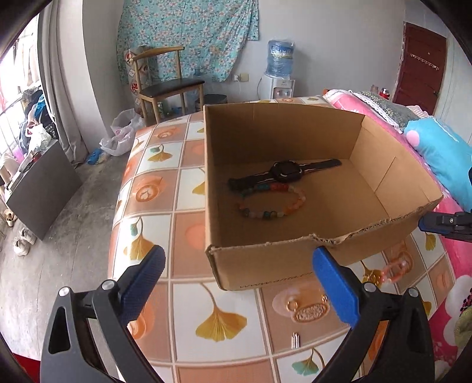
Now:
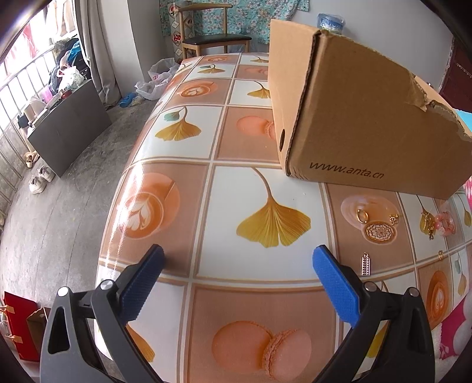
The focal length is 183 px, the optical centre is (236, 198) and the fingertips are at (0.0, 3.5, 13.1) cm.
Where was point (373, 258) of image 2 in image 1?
[303, 334]
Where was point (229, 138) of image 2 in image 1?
[179, 254]
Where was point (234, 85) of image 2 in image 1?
[180, 179]
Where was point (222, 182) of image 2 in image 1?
[180, 298]
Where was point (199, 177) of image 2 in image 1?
[163, 295]
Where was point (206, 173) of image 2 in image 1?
[167, 291]
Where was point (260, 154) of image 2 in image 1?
[205, 269]
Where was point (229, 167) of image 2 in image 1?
[183, 284]
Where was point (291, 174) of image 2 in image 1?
[228, 290]
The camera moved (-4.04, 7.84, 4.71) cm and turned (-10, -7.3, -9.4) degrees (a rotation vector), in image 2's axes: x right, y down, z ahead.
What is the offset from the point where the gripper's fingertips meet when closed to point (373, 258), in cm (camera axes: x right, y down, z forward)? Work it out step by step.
Same point in image 1: (303, 334)
Lens distortion: too large to triangulate
Estimated depth ≈ 10.6 cm
Right of the camera ≈ 10.6 cm
Down from the camera ≈ 4.6 cm
From the fingertips = (right, down, depth) - fingertips = (10.6, 4.6, 10.6) - (0.0, 3.5, 13.1) = (10.6, 1.1, -2.5) cm
Between the fingers? no
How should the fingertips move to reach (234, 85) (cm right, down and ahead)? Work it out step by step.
Same point in image 1: (180, 179)
Lens distortion: too large to triangulate
Estimated depth ≈ 23.6 cm
Right of the camera ≈ -0.4 cm
Down from the camera ≈ -17.0 cm
From the fingertips = (right, down, depth) - fingertips = (-0.4, -17.0, 23.6) - (0.0, 3.5, 13.1) = (-0.4, -20.5, 10.5) cm
Between the fingers? no
